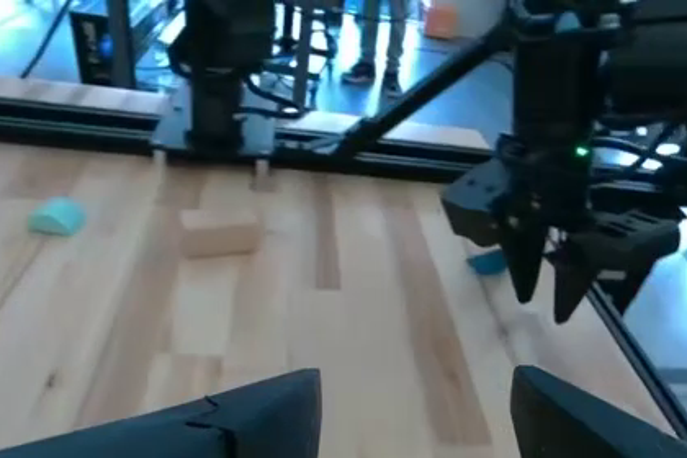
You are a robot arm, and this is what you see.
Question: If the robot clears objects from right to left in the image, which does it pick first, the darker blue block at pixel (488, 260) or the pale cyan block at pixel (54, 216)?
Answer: the darker blue block

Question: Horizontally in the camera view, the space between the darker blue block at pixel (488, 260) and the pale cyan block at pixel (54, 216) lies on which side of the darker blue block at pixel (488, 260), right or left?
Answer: left

